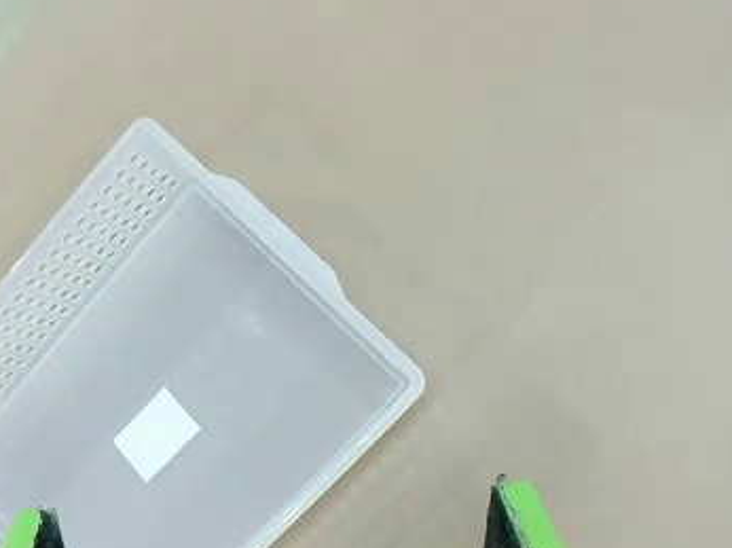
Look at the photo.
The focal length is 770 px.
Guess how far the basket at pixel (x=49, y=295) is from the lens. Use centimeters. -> 43.7 centimeters
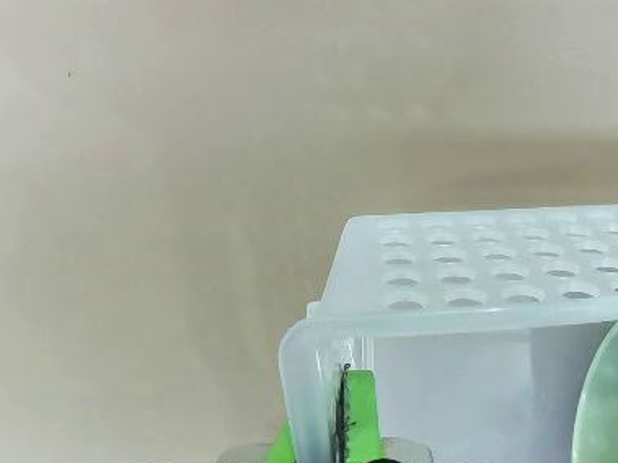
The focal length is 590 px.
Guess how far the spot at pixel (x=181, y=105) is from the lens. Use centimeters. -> 18.3 centimeters
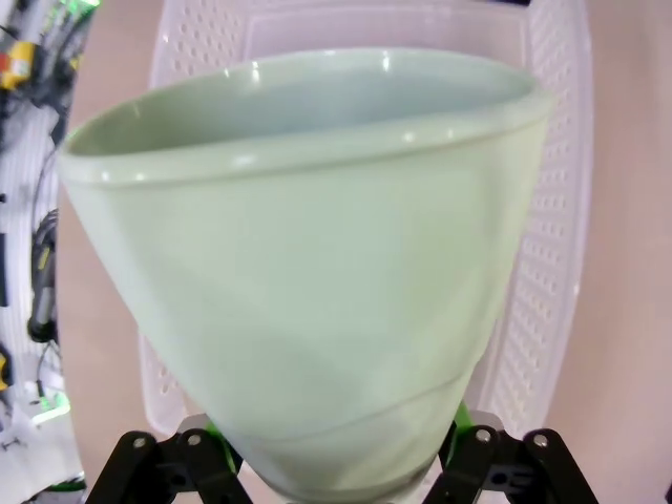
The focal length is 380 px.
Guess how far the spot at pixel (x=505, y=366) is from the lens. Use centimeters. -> 21.7 centimeters
